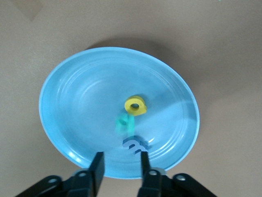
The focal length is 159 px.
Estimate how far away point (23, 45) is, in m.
0.181
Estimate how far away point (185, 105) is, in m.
0.184
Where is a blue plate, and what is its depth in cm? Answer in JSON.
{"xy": [77, 107], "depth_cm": 20.9}
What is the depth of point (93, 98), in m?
0.202
